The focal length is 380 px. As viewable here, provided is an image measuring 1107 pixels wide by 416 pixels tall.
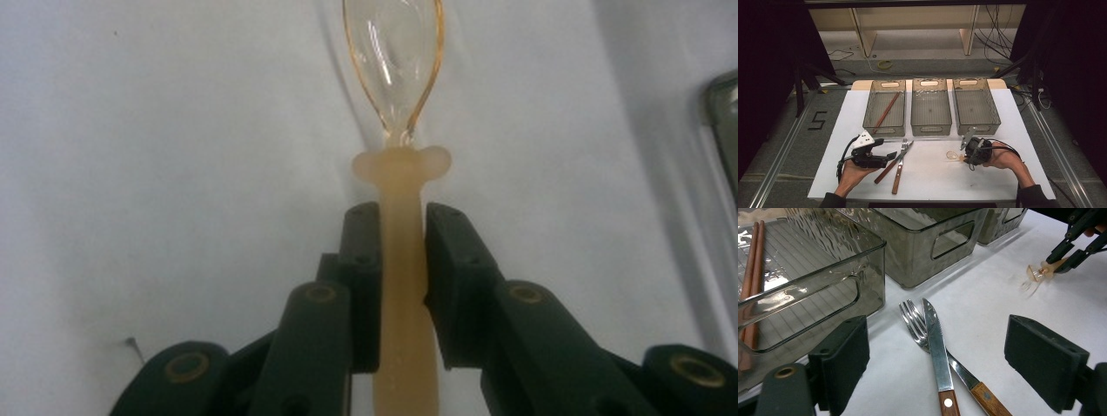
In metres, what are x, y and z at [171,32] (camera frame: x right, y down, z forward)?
(-0.062, -0.055, 0.117)

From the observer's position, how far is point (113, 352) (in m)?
0.115

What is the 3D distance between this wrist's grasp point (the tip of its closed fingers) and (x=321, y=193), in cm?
2.7

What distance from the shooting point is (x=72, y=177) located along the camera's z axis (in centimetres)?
11.5

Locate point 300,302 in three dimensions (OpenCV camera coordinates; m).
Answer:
(-0.012, 0.016, 0.065)

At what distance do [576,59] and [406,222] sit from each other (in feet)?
0.288

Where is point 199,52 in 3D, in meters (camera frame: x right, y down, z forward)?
(-0.053, -0.049, 0.118)

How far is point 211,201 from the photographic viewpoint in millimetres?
118

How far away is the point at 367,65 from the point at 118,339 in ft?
0.365

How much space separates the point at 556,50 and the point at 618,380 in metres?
0.110

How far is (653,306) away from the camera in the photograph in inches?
4.91

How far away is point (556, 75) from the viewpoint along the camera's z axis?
0.124 metres

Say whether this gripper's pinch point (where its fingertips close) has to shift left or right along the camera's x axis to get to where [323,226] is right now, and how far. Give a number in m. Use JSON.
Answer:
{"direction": "left", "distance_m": 0.023}

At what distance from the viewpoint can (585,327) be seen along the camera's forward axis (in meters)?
0.123

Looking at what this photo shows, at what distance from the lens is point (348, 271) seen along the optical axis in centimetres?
7.1

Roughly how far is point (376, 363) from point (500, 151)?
81mm

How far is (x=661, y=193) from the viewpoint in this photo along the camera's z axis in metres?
0.125

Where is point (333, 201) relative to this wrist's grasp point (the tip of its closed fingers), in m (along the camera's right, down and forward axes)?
(-0.020, -0.008, 0.007)

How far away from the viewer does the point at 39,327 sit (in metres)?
0.114

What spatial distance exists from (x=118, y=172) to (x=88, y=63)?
0.115ft

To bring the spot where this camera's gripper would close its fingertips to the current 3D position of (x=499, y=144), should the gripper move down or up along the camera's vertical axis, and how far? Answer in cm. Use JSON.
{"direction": "up", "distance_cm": 2.7}

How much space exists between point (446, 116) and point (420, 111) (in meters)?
0.018
